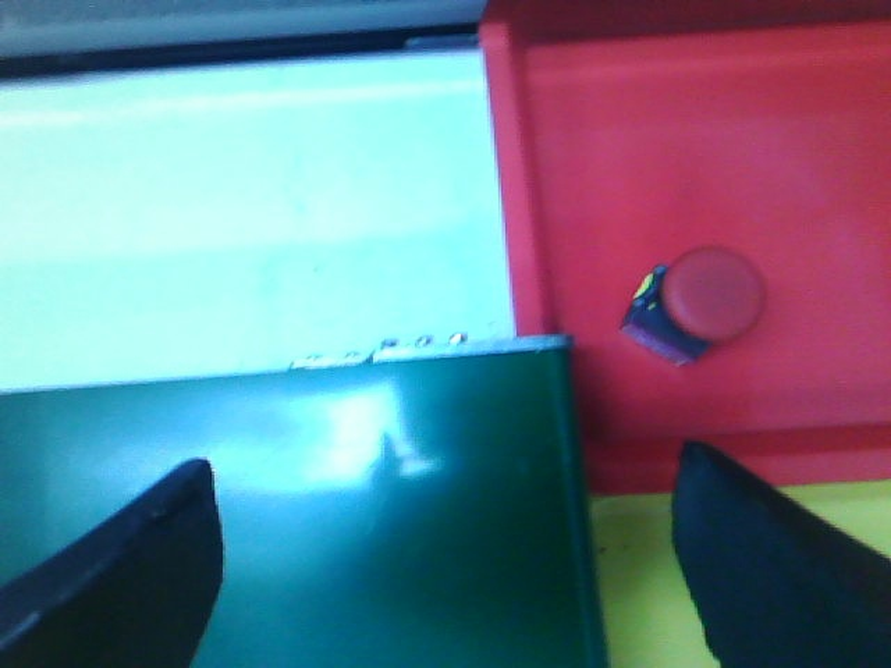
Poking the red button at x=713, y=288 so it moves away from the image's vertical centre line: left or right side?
left
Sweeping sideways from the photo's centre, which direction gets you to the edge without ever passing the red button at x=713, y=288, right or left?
left
